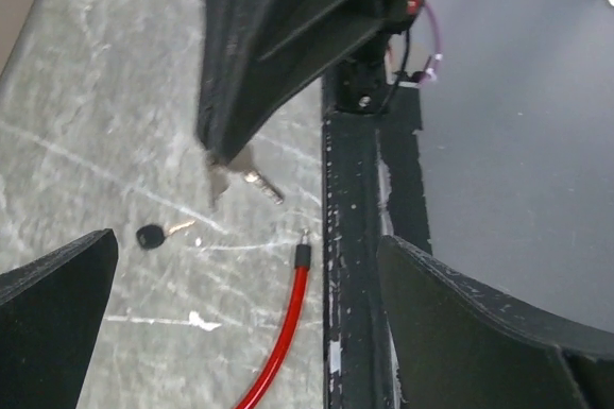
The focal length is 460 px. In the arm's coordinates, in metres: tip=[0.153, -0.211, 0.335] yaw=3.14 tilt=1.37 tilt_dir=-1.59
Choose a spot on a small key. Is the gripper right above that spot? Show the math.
Small key: at (151, 235)
Going straight down, the gripper lands at: (229, 365)
Gap right in the picture ≈ -0.086 m
Gap up in the picture ≈ 0.127 m
Picture right, in the arm's axes = (cos(yaw), sin(yaw)) = (cos(3.14), sin(3.14)) = (-1.000, 0.002)
Picture up, in the arm's axes = (-sin(yaw), cos(yaw)) = (-0.002, -1.000)
Move = gap right · picture right + gap up · picture up = -0.086 · (-1.000, 0.002) + 0.127 · (-0.002, -1.000) = (0.086, -0.127) m
New position = tip + move = (0.153, -0.211) + (0.086, -0.127) = (0.239, -0.338) m
Length of the move = √(0.086² + (-0.127)²) = 0.153 m
Lined up (within 0.02 m)? 0.153 ≥ 0.02, so no
